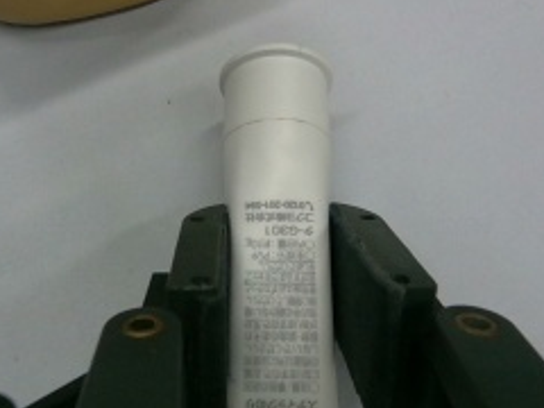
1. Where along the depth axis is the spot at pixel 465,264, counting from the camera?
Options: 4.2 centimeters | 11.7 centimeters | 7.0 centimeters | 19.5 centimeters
11.7 centimeters
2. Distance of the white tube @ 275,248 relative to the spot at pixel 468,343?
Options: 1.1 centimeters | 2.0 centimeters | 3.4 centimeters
3.4 centimeters
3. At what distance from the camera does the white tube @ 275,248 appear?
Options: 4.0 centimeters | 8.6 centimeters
8.6 centimeters
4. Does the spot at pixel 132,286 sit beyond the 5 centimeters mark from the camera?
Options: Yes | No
Yes
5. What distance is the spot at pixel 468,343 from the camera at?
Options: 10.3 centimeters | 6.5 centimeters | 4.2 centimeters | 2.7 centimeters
6.5 centimeters
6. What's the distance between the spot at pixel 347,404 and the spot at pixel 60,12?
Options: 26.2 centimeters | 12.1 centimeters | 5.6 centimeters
12.1 centimeters
